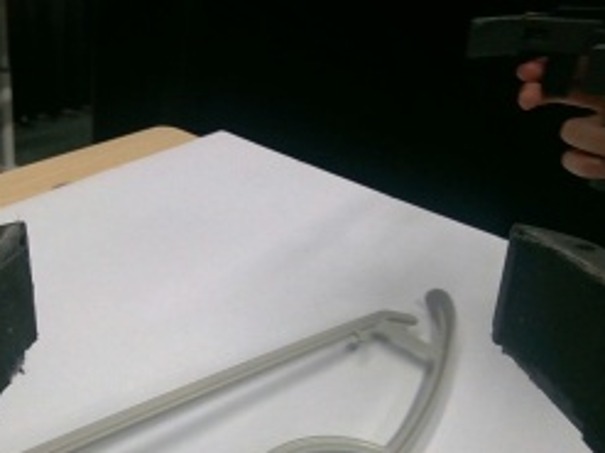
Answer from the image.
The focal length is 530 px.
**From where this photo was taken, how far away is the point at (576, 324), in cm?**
About 8.5 centimeters from the camera.

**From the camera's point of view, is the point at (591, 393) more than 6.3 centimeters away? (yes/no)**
yes

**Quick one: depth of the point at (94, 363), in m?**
Approximately 0.339 meters.

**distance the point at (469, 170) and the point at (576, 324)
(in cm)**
Best guess: 99.5 centimeters.

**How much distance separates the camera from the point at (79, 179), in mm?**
Its depth is about 586 millimeters.

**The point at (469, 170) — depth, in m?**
About 1.038 meters.

